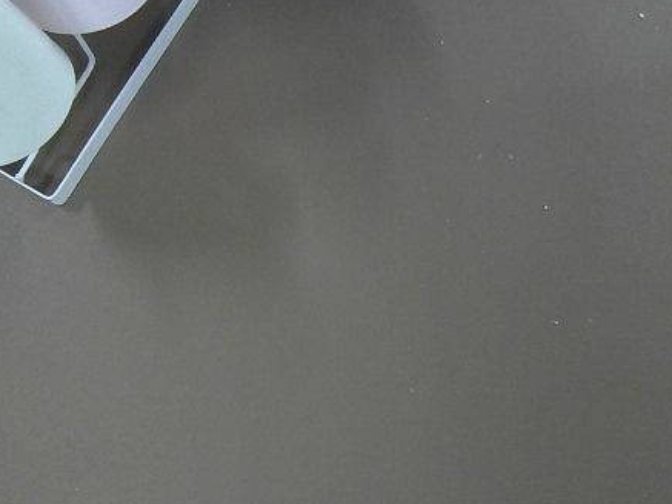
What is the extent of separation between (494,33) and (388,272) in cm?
15.7

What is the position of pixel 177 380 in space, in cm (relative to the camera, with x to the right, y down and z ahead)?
(-8.8, 7.2, 39.8)

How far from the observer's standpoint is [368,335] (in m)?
0.397

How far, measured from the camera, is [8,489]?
39.2cm

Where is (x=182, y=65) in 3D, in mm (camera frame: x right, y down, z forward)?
(-93, -113, 433)

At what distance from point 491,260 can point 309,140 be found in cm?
12.5

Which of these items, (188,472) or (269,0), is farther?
(269,0)

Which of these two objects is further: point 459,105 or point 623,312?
point 459,105

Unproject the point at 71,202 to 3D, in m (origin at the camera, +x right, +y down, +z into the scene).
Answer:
(-0.155, -0.029, 0.421)

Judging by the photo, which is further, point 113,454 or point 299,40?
point 299,40

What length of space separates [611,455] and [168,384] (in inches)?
9.56

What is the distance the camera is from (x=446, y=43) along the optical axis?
0.426 meters

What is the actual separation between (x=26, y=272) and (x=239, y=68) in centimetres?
17.3

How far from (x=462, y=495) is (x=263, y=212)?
19.0 centimetres

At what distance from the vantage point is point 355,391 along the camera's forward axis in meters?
0.392

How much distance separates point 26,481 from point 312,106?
0.873 feet

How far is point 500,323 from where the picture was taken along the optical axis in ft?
1.295

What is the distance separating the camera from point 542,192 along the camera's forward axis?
0.407 meters

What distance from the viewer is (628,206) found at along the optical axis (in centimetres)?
40.3

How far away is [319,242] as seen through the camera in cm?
40.8

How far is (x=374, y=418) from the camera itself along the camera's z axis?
38.9cm
